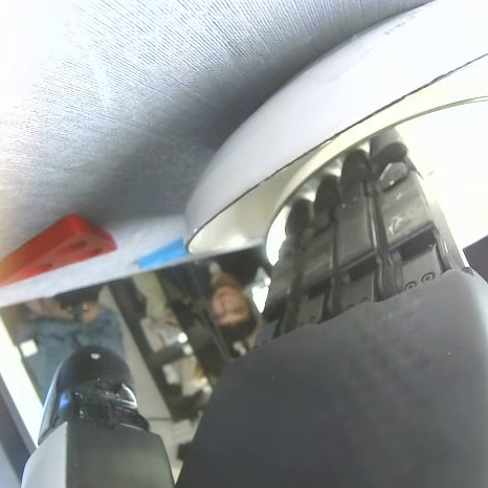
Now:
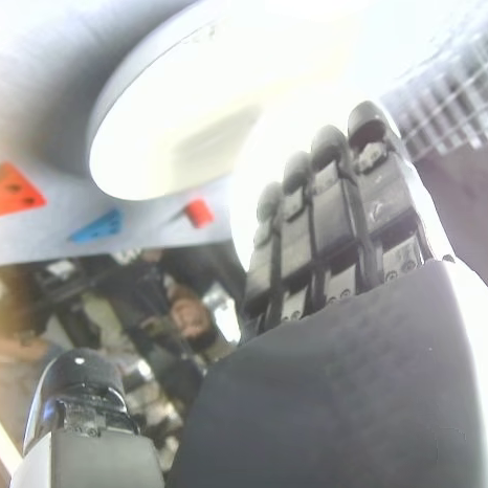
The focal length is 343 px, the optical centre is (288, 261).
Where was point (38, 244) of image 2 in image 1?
[101, 271]
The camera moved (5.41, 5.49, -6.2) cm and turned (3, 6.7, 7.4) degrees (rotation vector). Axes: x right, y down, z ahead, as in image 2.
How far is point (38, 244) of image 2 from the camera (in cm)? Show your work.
In image 1: (101, 271)
Lens distortion: small
Without the rotation = (101, 271) rotated by (-3, -6.7, -7.4) degrees = (49, 319)
Parallax in y = 319 - 244 = 75 px
Pixels from centre = 319 - 261 = 58 px
Depth = (focal length * move down - pixels from centre * move ahead) / parallax = (343 * 5.49 - 58 * (-6.2)) / 75 = (1883.07 - (-359.6)) / 75 = 2242.67 / 75 = 29.9 cm
